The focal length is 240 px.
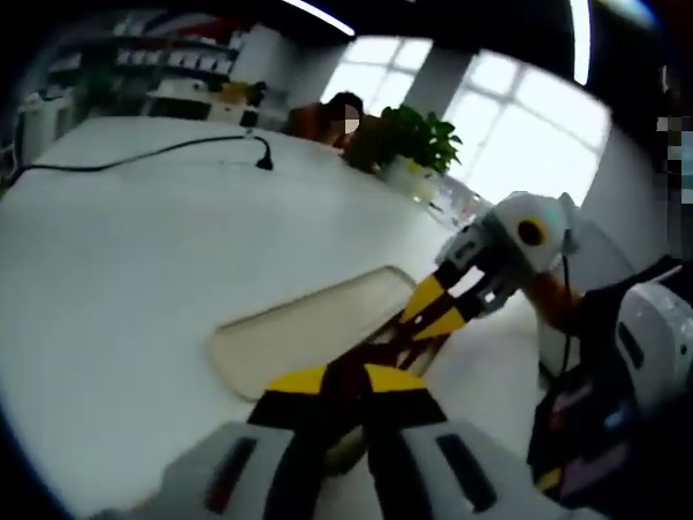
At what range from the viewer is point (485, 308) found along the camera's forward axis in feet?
0.624

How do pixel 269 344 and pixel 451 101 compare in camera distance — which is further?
pixel 451 101

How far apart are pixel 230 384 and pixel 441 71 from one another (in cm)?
344.4

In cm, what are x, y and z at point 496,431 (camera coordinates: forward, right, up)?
(14.3, 13.5, -15.4)

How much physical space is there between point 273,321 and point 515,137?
2853 millimetres

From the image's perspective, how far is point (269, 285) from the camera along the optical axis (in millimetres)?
195

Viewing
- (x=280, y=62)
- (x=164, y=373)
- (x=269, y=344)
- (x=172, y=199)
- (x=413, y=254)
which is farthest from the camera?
(x=280, y=62)

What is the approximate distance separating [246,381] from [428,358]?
156 millimetres

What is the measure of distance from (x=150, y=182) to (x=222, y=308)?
24.1 centimetres

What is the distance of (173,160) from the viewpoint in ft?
1.037

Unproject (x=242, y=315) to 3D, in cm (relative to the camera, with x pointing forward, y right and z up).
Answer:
(15.7, -7.4, -4.0)

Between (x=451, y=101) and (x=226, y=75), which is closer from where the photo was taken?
(x=451, y=101)

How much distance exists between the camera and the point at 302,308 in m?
0.190

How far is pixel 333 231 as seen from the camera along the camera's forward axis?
0.336 metres

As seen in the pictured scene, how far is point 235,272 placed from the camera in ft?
0.620

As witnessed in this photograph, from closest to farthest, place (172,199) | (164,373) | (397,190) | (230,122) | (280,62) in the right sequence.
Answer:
(164,373), (172,199), (397,190), (230,122), (280,62)

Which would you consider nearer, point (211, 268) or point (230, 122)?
point (211, 268)

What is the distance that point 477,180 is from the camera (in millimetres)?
2260

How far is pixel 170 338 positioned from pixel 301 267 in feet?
0.470

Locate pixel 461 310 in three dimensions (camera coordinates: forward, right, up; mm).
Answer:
(189, 99, -43)

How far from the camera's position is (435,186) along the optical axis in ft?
3.038

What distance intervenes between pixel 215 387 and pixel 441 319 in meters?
0.175

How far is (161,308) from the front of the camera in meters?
0.125
